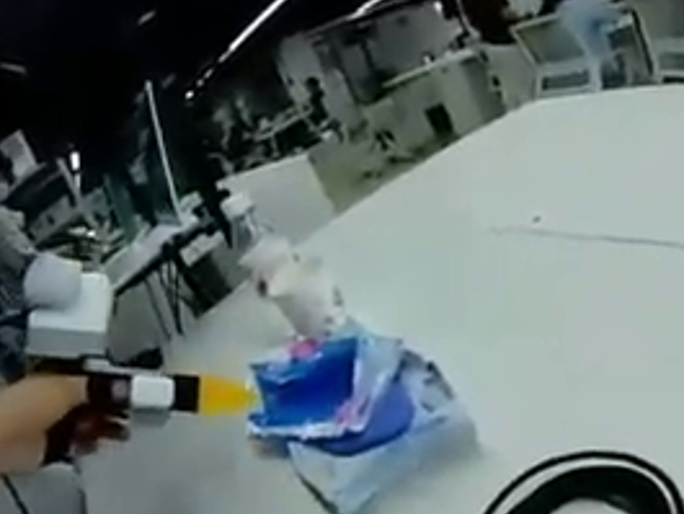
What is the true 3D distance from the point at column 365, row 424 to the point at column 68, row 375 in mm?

~230 mm.

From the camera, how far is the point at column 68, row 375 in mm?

~367 mm.

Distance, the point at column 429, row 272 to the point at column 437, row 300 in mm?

~73 mm.

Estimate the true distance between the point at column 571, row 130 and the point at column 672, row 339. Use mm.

~659 mm.

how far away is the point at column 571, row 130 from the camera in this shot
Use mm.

~882 mm.

